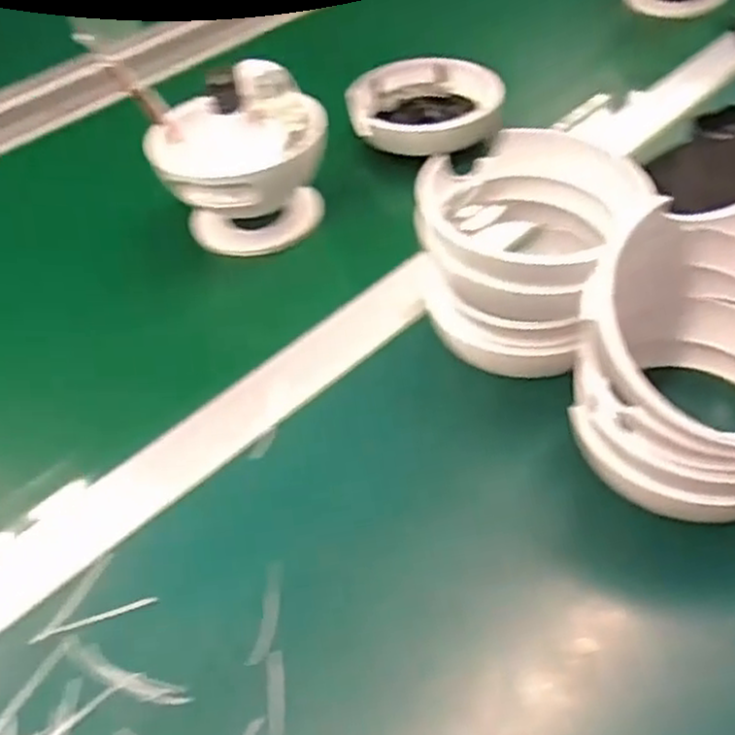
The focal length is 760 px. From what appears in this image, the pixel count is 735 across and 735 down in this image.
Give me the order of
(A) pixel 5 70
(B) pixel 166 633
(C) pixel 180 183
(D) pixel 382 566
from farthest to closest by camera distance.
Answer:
(A) pixel 5 70
(C) pixel 180 183
(D) pixel 382 566
(B) pixel 166 633

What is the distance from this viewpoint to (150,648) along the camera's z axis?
0.379 m

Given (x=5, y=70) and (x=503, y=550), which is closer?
(x=503, y=550)

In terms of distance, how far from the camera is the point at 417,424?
1.470 feet

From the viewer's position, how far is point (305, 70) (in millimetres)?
1036

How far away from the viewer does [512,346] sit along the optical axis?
425 mm

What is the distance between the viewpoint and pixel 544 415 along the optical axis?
1.412ft

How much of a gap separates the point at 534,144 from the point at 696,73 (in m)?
0.342

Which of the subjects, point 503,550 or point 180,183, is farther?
point 180,183

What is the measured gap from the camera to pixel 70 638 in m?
0.353

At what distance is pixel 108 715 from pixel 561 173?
1.159 ft

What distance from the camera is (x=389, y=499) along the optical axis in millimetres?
439

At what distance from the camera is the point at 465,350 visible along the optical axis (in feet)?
1.457

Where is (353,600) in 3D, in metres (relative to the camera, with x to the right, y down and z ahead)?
(-0.008, 0.129, 0.420)

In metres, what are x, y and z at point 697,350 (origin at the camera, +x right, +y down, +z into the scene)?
(0.184, -0.009, 0.422)

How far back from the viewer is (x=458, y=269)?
0.389 m

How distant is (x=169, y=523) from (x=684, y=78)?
22.88 inches

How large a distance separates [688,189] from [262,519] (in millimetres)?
337

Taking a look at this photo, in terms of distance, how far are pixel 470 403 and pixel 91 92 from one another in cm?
57.2

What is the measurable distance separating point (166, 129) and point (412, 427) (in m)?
0.283

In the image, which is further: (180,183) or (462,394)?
(180,183)

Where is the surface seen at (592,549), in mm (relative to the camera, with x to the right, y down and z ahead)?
(120, 97, 403)

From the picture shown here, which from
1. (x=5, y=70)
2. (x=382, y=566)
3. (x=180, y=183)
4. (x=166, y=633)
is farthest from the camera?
(x=5, y=70)
